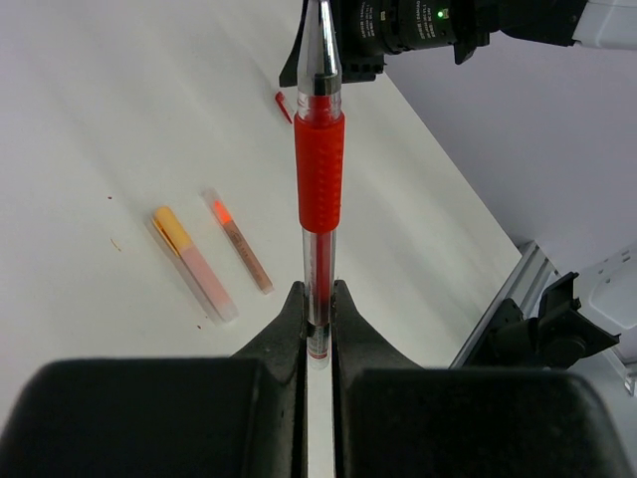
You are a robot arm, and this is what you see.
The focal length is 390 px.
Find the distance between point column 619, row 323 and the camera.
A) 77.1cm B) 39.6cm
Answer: B
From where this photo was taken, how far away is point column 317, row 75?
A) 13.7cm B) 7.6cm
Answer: B
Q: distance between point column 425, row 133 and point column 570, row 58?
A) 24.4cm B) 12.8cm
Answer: A
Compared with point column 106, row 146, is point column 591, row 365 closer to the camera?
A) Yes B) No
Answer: B
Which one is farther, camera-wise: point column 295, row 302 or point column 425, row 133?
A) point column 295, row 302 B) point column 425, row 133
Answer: B
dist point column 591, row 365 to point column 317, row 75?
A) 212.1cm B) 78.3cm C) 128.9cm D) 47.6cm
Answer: B
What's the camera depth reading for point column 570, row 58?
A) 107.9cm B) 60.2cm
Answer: B
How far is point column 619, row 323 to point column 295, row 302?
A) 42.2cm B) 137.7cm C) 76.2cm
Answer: A
